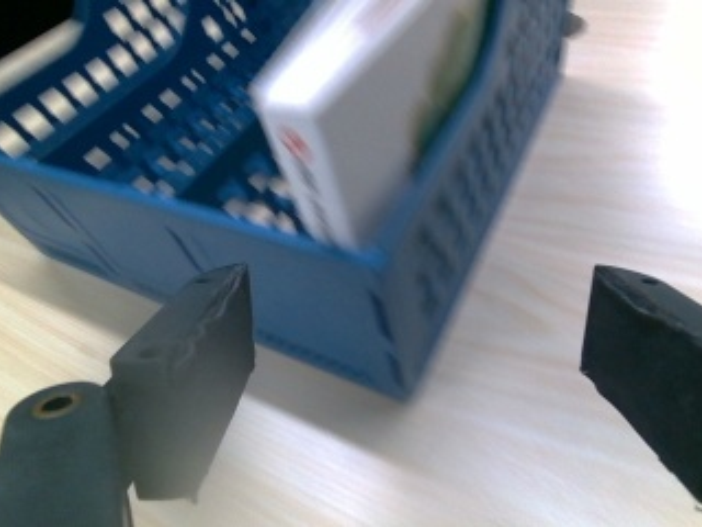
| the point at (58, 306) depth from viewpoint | 277 mm |
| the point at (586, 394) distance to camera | 182 mm |
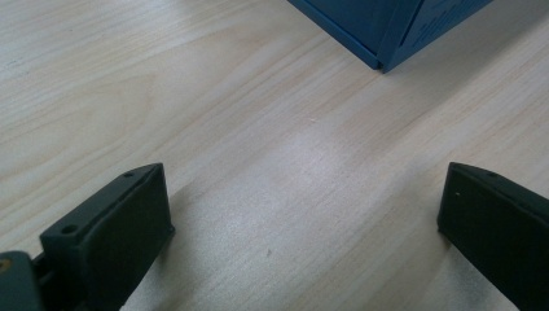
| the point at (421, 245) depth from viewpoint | 98 mm |
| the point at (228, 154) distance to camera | 114 mm |
